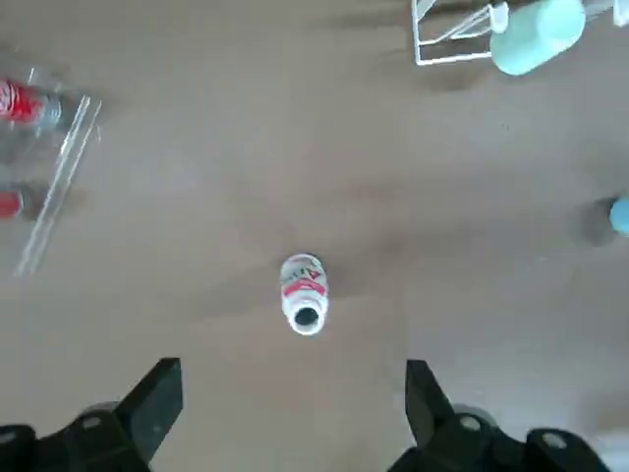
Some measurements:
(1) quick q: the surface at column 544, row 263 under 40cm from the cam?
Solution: no
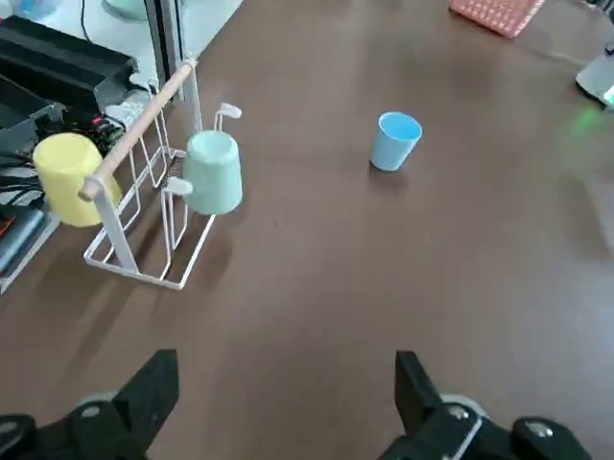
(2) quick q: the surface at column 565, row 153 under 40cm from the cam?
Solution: no
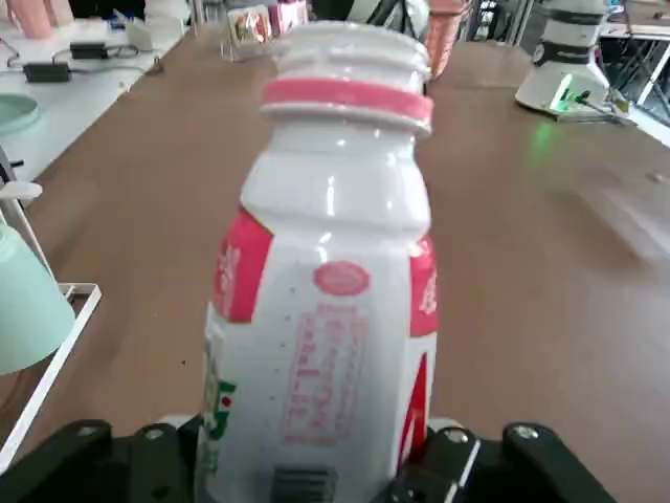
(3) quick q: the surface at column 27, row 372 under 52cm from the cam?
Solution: yes
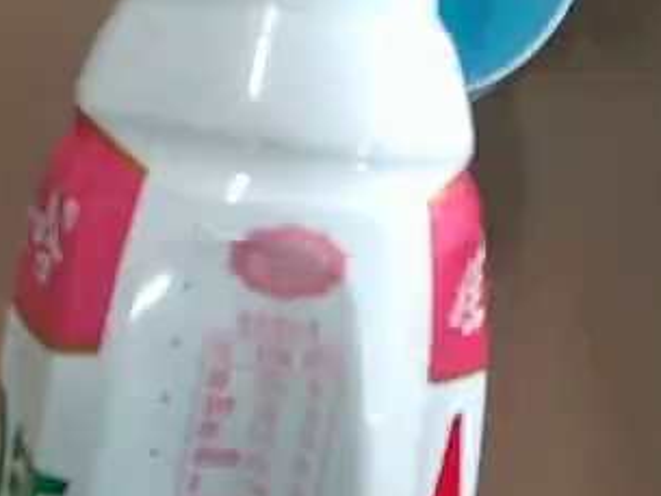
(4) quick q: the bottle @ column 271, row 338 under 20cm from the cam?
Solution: yes
